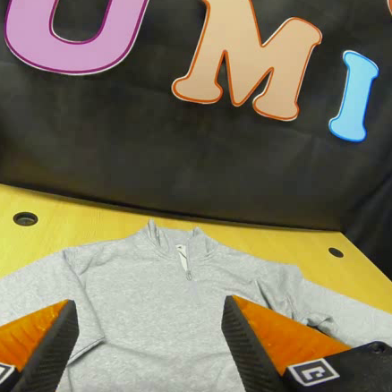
(1) distance the garment at (155, 316) and the point at (150, 87)
Solution: 0.467 m
(2) What is the true 3D distance from the point at (63, 77) to the point at (93, 122)?
Solution: 0.124 m
(3) Tell me which of the garment at (155, 316) and the point at (342, 159) sits nearer to the lens.
Solution: the garment at (155, 316)
(4) In this photo, does the point at (93, 122) lie less than 1 m from the point the shot was taken from? Write 1 for yes and 0 for no.
Solution: 1
(5) Quick sanity check: the point at (63, 77) more than 0.3 m out from the camera? Write 1 for yes and 0 for no.
Solution: 1
(6) How far from the point at (205, 86) is the point at (328, 221)?
Solution: 0.570 m
(7) how much behind the point at (150, 87) is the point at (328, 221)
Solution: 0.278 m
(8) Which is at a greater distance from the camera, the point at (346, 204) or the point at (205, 86)?
Solution: the point at (346, 204)
